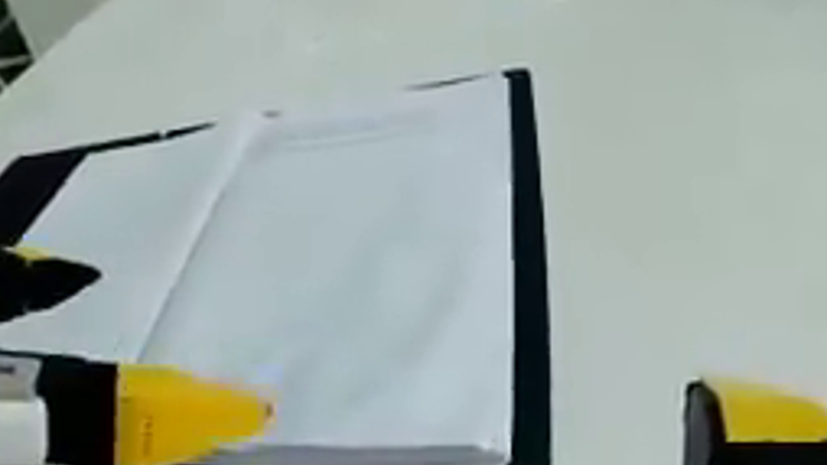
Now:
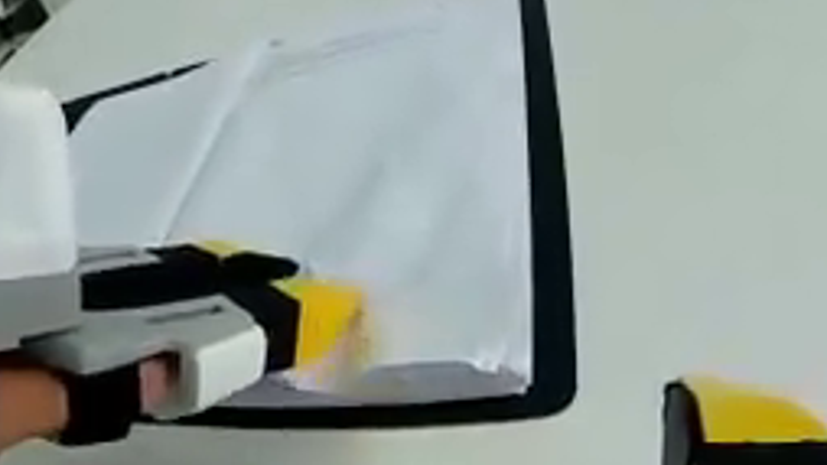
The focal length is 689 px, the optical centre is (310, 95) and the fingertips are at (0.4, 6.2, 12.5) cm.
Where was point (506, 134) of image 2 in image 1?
[492, 225]
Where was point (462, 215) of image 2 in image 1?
[450, 301]
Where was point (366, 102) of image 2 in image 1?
[360, 184]
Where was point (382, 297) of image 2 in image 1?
[373, 374]
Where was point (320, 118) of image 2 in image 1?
[318, 195]
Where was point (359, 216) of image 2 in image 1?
[352, 295]
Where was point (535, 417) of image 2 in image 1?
out of view
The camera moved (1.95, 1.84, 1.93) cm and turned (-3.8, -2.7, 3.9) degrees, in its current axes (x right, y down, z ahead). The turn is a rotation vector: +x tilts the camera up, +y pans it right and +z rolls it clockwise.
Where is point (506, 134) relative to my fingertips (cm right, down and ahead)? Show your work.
Match in image 1: (492, 225)
Lens distortion: too large to triangulate
Depth by eye ~ 31.1 cm
Right of the camera ~ 9.1 cm
Down from the camera ~ 1.8 cm
From the fingertips = (right, down, depth) - fingertips = (9.1, 1.8, 31.1) - (0.4, 6.2, 12.5) = (8.7, -4.4, 18.6) cm
Between the fingers? no
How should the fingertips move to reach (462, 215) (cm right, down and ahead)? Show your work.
Match in image 1: (450, 301)
Lens distortion: too large to triangulate
Depth by eye ~ 27.6 cm
Right of the camera ~ 6.2 cm
Down from the camera ~ 5.0 cm
From the fingertips = (right, down, depth) - fingertips = (6.2, 5.0, 27.6) - (0.4, 6.2, 12.5) = (5.8, -1.2, 15.1) cm
Between the fingers? no
